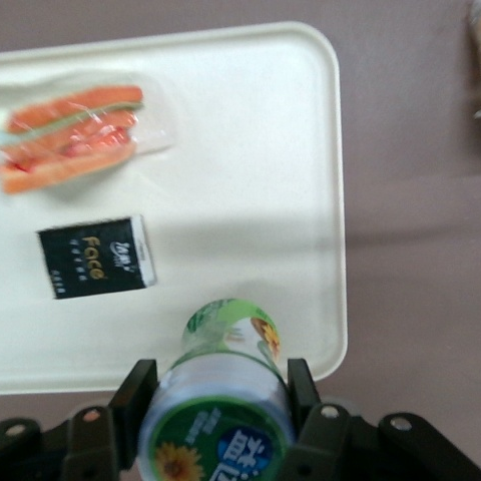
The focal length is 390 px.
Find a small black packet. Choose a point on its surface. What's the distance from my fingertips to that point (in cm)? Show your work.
Where the fingertips would meet: at (224, 373), depth ≈ 15.5 cm
Small black packet: at (96, 257), depth ≈ 28.1 cm
Ahead = object depth - fingertip depth = 28.1 - 15.5 = 12.6 cm
Right of the fingertips ≈ -10.1 cm
Down from the fingertips ≈ -4.2 cm
Straight-line distance = √(ahead² + right² + down²) = √(12.6² + (-10.1)² + (-4.2)²) = 16.7 cm
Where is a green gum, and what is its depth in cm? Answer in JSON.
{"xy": [219, 392], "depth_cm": 11.9}
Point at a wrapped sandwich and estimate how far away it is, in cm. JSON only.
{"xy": [55, 131], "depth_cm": 22.9}
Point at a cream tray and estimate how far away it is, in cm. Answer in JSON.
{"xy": [255, 131], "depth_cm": 28.3}
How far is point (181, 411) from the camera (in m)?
0.118
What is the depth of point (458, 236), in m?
0.292
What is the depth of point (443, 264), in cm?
29.7
